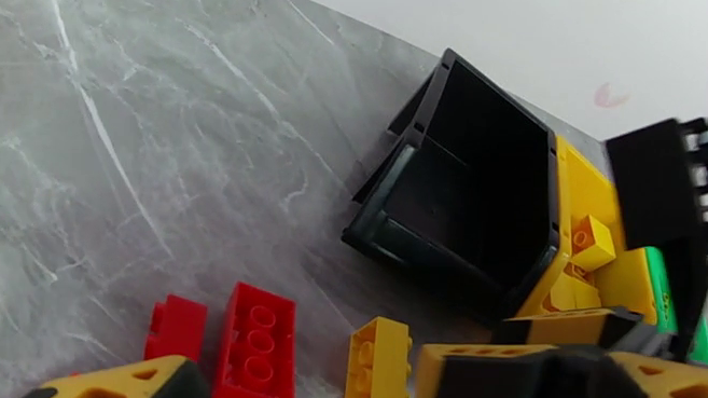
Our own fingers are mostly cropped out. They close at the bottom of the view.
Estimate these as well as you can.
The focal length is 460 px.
the red legos located at <257, 331> left or right of hand ... left
end effector tip to the yellow lego located at <375, 364> distance (cm) ... 12.8
the red legos located at <257, 331> depth along approach from the jaw tips (cm) ... 7.4
